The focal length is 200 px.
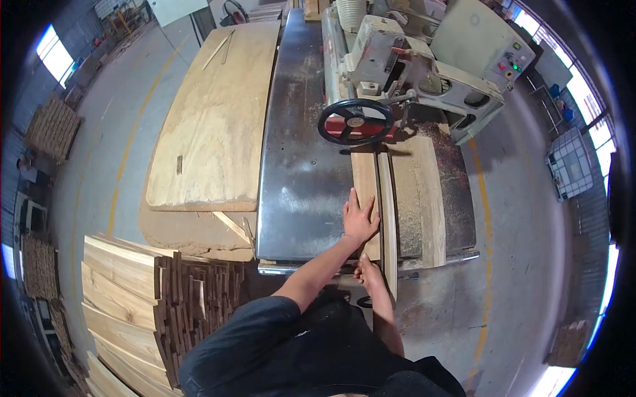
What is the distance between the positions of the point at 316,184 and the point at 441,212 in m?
0.490

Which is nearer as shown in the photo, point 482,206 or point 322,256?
point 322,256

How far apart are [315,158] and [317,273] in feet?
1.416

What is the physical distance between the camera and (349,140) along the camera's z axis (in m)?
0.625

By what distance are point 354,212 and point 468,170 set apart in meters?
1.808

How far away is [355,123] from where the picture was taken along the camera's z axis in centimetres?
55.6

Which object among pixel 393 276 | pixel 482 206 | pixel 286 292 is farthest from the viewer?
pixel 482 206

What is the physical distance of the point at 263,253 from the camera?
2.126ft

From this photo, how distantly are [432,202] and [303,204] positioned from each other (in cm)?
48.7

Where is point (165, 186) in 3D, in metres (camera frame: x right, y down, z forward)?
(-0.611, -0.051, 0.672)

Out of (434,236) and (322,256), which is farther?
(434,236)

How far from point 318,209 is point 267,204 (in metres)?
0.173

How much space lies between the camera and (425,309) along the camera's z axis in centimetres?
134.2

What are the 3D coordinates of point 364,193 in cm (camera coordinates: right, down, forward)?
(17.1, -1.9, 68.1)

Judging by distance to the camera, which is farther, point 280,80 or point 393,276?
point 280,80

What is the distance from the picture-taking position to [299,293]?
0.349 m

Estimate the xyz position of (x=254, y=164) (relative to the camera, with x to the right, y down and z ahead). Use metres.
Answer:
(-0.221, -0.129, 0.724)

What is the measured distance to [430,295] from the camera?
53.50 inches

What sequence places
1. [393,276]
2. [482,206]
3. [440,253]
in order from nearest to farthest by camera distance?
[393,276]
[440,253]
[482,206]

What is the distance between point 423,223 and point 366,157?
1.065 feet

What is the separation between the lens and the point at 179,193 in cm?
67.2

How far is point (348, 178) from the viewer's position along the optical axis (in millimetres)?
698

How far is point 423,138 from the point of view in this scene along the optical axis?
2.464 feet
